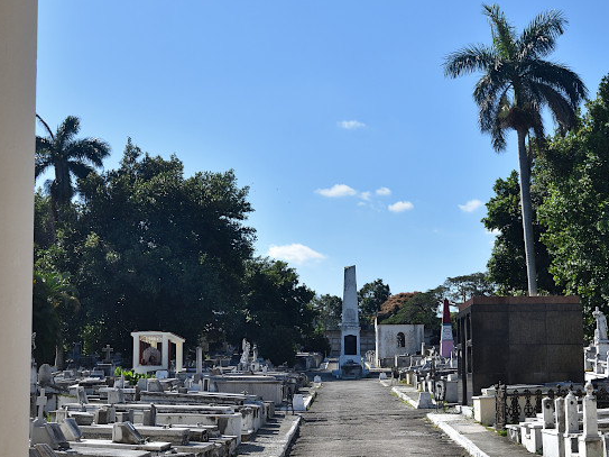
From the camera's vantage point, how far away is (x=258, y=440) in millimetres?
17250

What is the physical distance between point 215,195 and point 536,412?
33.3 meters

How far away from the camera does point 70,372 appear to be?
36526mm

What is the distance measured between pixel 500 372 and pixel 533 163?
1645 cm

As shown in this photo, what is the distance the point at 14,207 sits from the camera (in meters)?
3.53

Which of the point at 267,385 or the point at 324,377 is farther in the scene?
the point at 324,377

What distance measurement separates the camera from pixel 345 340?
61.2 meters

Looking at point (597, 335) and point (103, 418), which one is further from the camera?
point (597, 335)

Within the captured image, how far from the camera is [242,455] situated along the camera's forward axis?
14.6 meters

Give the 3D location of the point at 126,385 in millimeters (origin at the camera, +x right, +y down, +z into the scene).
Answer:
(-4653, 4147, 23545)

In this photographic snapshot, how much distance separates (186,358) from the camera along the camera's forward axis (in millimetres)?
47164

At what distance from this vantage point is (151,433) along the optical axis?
1252 cm

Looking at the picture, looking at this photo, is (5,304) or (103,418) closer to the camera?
(5,304)

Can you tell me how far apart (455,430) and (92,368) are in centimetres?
2796

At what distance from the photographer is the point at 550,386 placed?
63.8 ft

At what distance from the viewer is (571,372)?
22550mm

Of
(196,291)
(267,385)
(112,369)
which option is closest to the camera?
(267,385)

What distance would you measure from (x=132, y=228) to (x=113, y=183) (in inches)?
113

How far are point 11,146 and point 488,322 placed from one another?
802 inches

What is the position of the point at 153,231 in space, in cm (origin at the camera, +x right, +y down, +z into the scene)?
(-802, 18, 4761)

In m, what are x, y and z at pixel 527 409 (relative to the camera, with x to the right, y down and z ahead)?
(4.73, 3.83, 18.00)

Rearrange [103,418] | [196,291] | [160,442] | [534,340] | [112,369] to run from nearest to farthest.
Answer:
1. [160,442]
2. [103,418]
3. [534,340]
4. [112,369]
5. [196,291]

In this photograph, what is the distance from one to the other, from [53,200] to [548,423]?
39.2 metres
